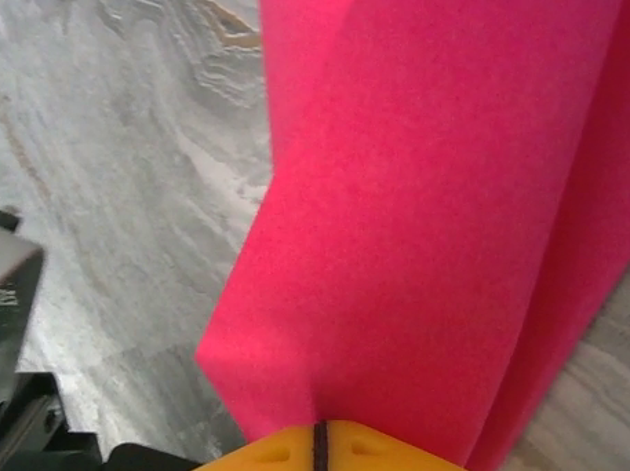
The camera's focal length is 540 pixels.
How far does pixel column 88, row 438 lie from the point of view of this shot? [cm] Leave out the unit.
15.4

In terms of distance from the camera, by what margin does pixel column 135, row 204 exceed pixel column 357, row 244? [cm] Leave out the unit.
8.9

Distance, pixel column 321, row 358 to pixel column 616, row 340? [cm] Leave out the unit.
4.2

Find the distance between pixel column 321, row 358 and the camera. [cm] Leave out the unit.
8.5

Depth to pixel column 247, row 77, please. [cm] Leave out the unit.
11.5

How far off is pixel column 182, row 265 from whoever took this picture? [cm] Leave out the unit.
14.9

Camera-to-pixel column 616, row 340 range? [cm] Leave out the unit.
7.1

